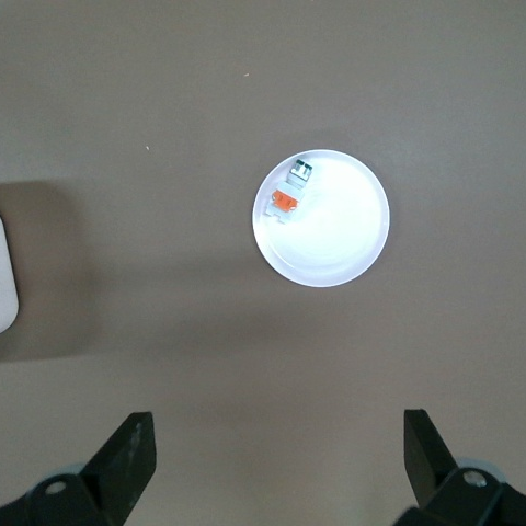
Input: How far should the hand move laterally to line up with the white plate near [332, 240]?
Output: Lining my fingers up with the white plate near [332, 240] takes a sideways move of 2.0 inches right.
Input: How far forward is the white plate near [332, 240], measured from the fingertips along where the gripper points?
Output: The along-axis distance from the fingertips to the white plate near [332, 240] works out to 17.1 inches.
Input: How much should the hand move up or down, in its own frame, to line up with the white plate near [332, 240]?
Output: In the gripper frame, the vertical correction needed to align with the white plate near [332, 240] is 1.7 inches up.
